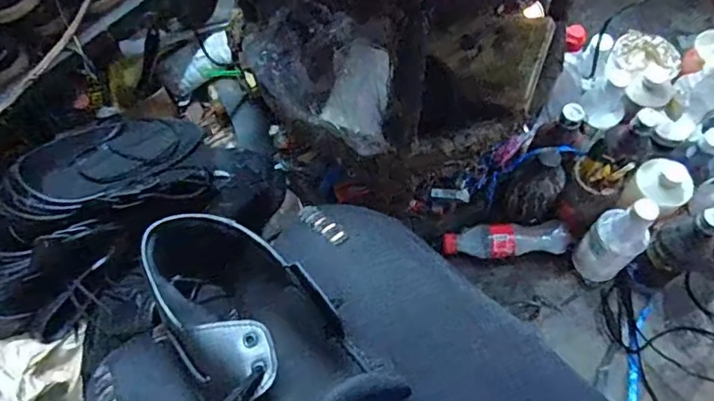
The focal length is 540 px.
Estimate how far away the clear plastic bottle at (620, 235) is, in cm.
75.2
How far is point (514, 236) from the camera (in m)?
0.795
